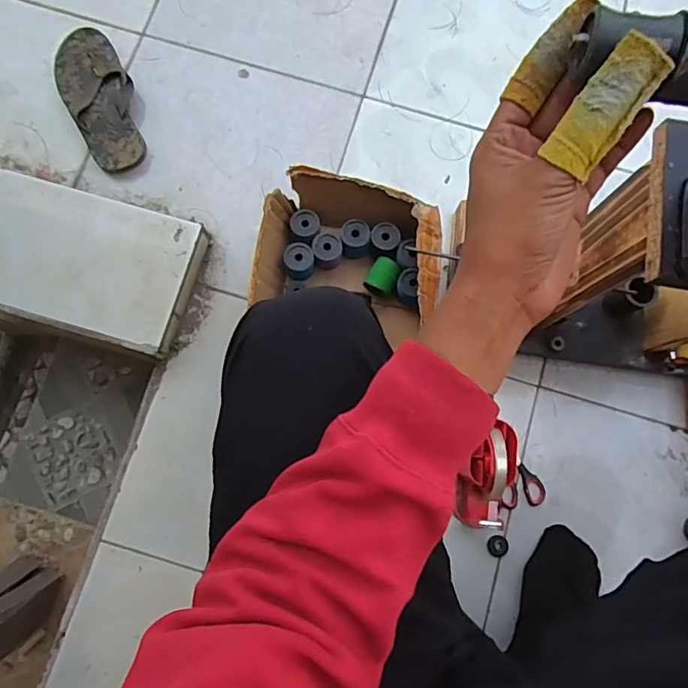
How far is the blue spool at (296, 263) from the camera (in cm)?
77.8
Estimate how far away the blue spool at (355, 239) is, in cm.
79.8
